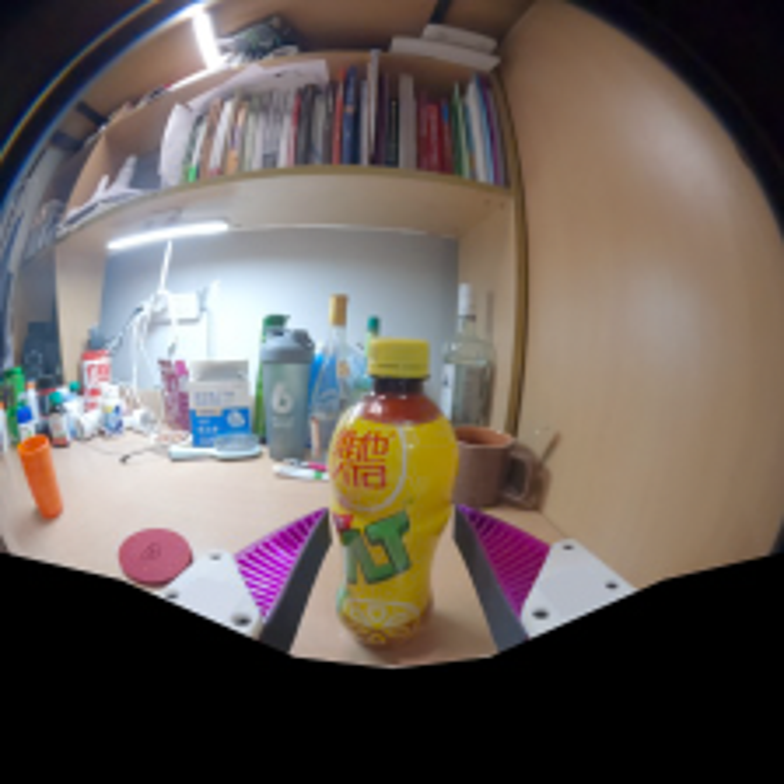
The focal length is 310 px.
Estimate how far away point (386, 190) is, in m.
0.416
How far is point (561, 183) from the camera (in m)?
0.296
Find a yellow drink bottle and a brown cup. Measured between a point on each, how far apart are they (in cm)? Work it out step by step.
Yellow drink bottle: pixel (393, 456), depth ~ 12.4 cm
Brown cup: pixel (495, 470), depth ~ 37.1 cm
Gap in the image plane ~ 15.1 cm
Depth gap = 37.1 - 12.4 = 24.7 cm
Straight-line distance = sqrt(gap in the image plane**2 + depth gap**2) = sqrt(15.1**2 + 24.7**2) = 28.9 cm
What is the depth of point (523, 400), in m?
0.445
